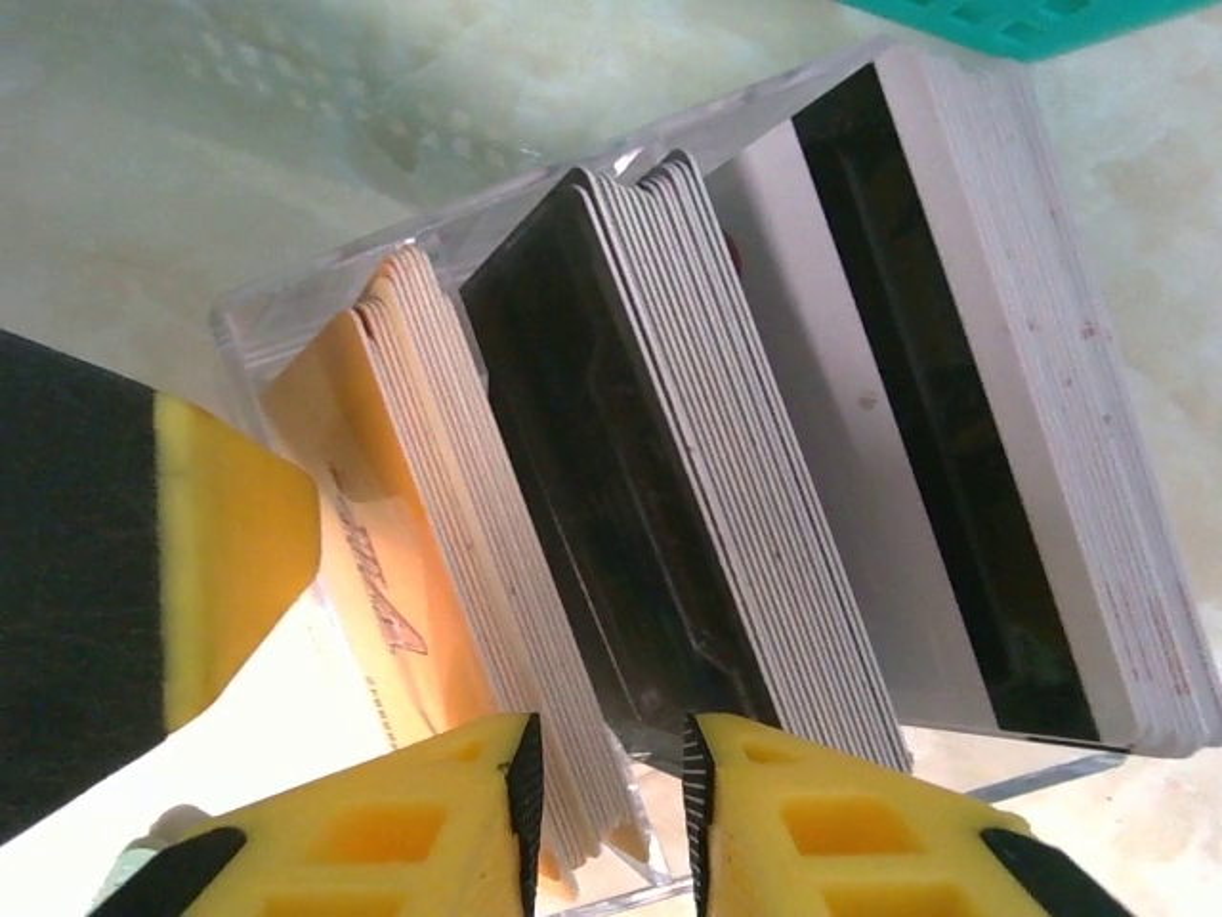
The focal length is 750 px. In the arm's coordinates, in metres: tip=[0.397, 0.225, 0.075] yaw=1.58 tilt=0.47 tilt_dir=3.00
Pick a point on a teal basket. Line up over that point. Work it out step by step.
Teal basket: at (1024, 29)
Where the gripper would land: (609, 723)
Offset right in the picture ≈ 0.084 m
Offset up in the picture ≈ 0.120 m
Picture right, in the arm's axes = (cos(yaw), sin(yaw)) = (cos(1.58), sin(1.58)) = (-0.009, 1.000)
Picture up, in the arm's axes = (-sin(yaw), cos(yaw)) = (-1.000, -0.009)
Move = offset right × picture right + offset up × picture up = 0.084 × (-0.009, 1.000) + 0.120 × (-1.000, -0.009) = (-0.121, 0.083) m
Goal = tip + move = (0.397, 0.225) + (-0.121, 0.083) = (0.276, 0.308) m
Distance to move = √((-0.121)² + 0.083²) = 0.147 m
Already lined up (within 0.02 m)? 0.147 ≥ 0.02, so no
